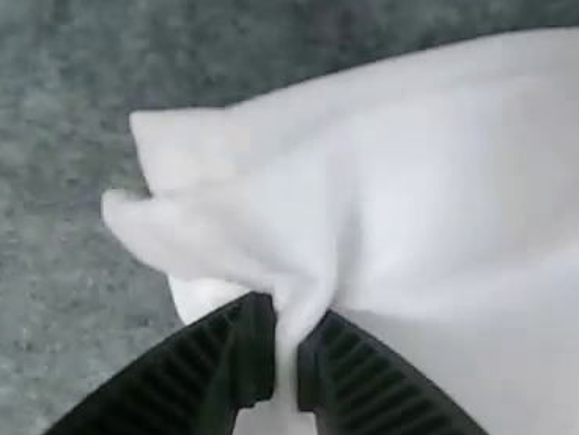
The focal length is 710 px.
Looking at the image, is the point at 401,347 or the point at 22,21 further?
the point at 401,347

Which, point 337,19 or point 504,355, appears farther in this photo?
point 504,355

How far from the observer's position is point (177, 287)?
0.124m

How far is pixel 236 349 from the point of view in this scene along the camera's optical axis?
0.117 metres

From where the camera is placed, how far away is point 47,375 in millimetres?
144

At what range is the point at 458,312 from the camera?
11.6 cm

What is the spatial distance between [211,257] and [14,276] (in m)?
0.039

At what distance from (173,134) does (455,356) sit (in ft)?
0.198

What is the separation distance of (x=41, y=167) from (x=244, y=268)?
1.44 inches

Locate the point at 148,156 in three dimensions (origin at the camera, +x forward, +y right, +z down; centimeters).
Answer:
(11.1, -2.2, -0.9)

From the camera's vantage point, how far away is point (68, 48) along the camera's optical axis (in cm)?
10.4

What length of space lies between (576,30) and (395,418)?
5.8cm

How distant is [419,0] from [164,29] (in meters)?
0.036

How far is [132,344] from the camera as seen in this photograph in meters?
0.137

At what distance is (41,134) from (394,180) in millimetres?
56

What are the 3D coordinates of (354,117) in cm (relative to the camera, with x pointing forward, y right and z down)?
(10.1, 0.9, -1.4)

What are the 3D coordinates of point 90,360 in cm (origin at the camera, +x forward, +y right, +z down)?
(14.0, -3.8, 2.7)

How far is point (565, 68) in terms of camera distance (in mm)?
93

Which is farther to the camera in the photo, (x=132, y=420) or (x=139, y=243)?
(x=139, y=243)

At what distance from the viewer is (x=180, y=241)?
0.378 ft

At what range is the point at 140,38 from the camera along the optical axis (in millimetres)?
102
